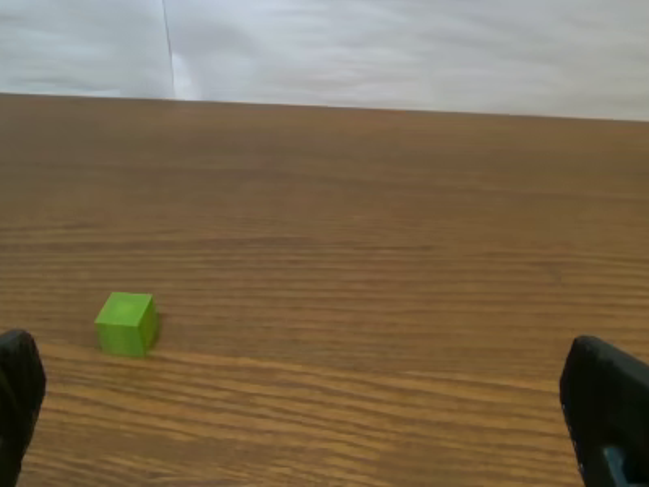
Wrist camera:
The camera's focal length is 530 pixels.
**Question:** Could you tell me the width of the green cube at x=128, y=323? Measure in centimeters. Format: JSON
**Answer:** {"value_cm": 3.6}

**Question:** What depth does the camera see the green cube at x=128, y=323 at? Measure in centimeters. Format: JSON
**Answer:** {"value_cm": 30.5}

